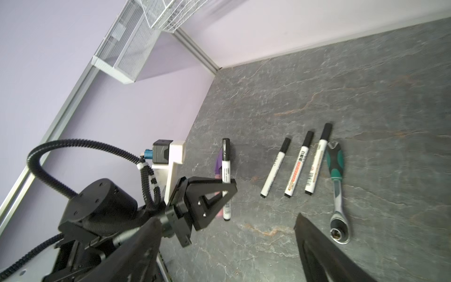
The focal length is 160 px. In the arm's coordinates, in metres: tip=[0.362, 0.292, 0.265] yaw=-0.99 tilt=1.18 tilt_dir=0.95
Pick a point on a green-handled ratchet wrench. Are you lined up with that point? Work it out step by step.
Green-handled ratchet wrench: at (337, 186)
Where the gripper would land if lowered vertically: (331, 240)
Gap right in the picture ≈ 0.035 m
Gap up in the picture ≈ 0.073 m
Picture right, in the arm's axes = (cos(yaw), sin(yaw)) = (cos(-0.99), sin(-0.99)) = (0.549, -0.836)
Picture up, in the arm's axes = (-sin(yaw), cos(yaw)) = (0.836, 0.549)
Move = gap right × picture right + gap up × picture up = 0.035 × (0.549, -0.836) + 0.073 × (0.836, 0.549) = (0.080, 0.011) m
Goal = tip + move = (0.362, 0.292) + (0.080, 0.011) = (0.442, 0.303) m
Length of the move = √(0.080² + 0.011²) = 0.081 m
Lined up (within 0.02 m)? 0.081 ≥ 0.02, so no
